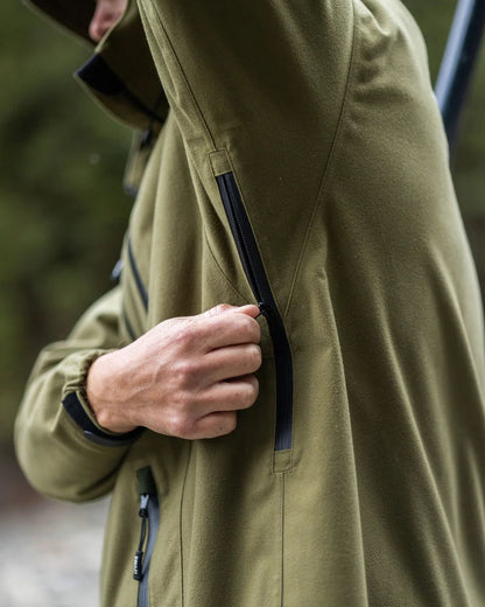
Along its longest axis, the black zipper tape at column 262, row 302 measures 7.3 in.
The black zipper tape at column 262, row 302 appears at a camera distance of 31.6 in.
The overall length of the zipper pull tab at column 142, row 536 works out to 2.5 in.
